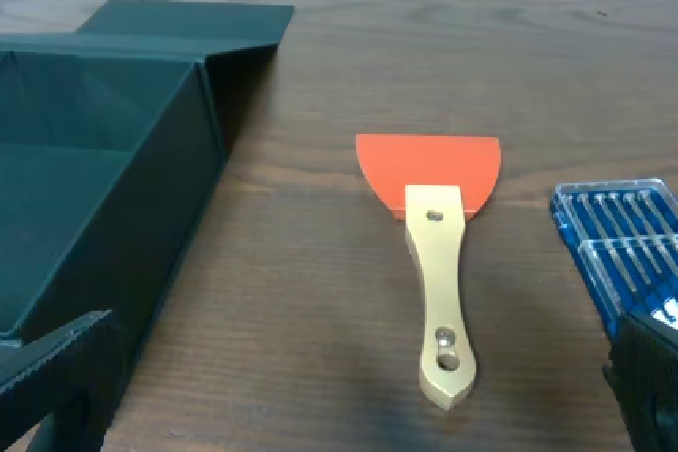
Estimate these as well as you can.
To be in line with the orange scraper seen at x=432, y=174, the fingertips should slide 4.3 cm right.
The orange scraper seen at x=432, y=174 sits 32.4 cm from the camera.
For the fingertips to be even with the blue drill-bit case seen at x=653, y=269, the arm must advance 15.5 cm.
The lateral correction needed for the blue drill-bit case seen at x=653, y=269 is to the right.
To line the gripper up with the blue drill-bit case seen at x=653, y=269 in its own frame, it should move 15.5 cm right and 9.2 cm down.
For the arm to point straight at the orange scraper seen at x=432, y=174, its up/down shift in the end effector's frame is 6.8 cm down.
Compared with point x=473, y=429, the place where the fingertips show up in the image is higher.
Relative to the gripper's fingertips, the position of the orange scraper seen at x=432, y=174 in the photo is higher.
